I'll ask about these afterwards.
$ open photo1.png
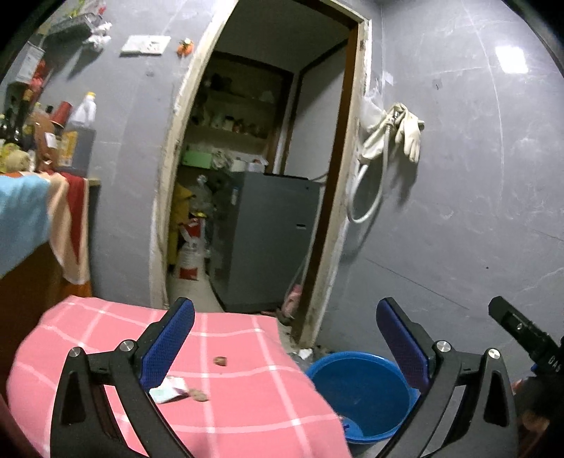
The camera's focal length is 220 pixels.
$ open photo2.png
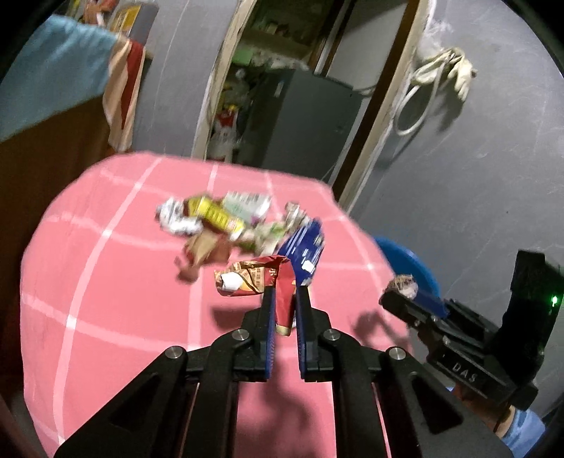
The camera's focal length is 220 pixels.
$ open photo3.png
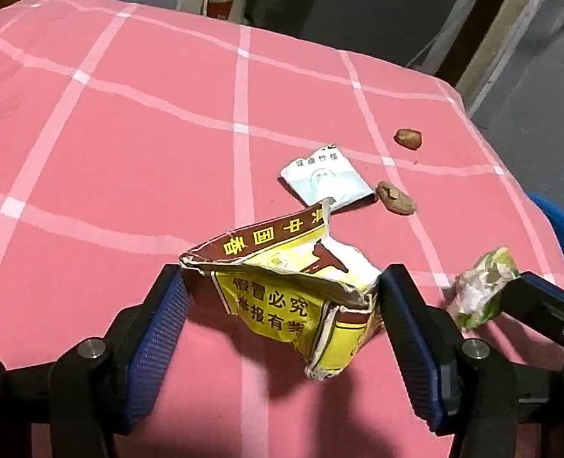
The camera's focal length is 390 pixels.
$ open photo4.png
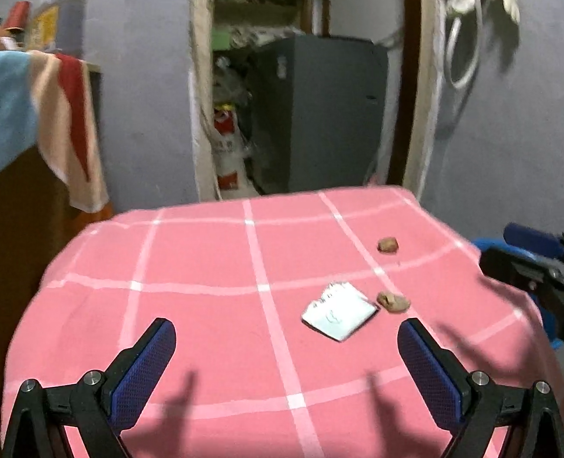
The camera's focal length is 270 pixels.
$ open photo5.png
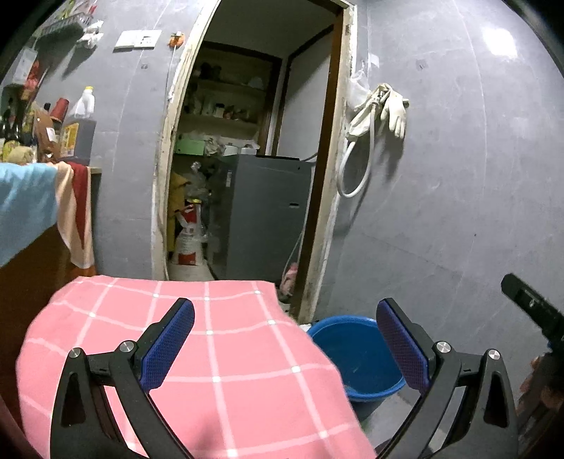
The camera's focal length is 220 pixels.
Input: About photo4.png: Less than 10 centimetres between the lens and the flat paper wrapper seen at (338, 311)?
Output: no
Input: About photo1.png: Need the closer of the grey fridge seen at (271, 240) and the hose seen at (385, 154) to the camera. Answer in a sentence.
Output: The hose is closest.
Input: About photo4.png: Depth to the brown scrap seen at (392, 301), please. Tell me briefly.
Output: About 18.6 centimetres from the camera.
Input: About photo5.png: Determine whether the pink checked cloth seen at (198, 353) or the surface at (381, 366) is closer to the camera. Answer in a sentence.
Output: I'd say the pink checked cloth seen at (198, 353).
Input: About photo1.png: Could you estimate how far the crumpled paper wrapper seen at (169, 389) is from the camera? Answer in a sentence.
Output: It's 19.8 centimetres away.
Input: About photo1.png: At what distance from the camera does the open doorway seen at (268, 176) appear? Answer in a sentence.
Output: The depth is 110.7 centimetres.
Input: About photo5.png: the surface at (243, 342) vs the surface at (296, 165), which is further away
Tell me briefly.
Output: The surface at (296, 165).
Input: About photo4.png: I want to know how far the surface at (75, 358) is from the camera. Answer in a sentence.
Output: The depth is 11.8 centimetres.
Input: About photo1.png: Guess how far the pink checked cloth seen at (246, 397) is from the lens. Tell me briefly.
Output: Estimated at 23.3 centimetres.
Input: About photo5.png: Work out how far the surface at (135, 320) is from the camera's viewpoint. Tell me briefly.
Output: About 28.2 centimetres.
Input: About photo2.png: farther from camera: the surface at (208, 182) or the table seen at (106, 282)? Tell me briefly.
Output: The surface at (208, 182), by depth.
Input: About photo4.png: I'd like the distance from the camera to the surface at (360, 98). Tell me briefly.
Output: Depth: 104.2 centimetres.
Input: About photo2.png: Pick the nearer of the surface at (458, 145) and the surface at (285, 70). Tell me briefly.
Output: Should be the surface at (458, 145).
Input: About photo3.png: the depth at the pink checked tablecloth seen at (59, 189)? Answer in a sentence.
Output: The depth is 15.2 centimetres.
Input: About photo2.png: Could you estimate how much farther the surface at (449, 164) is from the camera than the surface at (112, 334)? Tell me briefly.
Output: Something like 52.1 centimetres.
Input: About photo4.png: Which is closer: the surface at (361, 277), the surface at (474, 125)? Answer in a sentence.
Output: The surface at (361, 277) is in front.
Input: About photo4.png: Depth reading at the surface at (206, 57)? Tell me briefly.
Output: 49.6 centimetres, roughly.
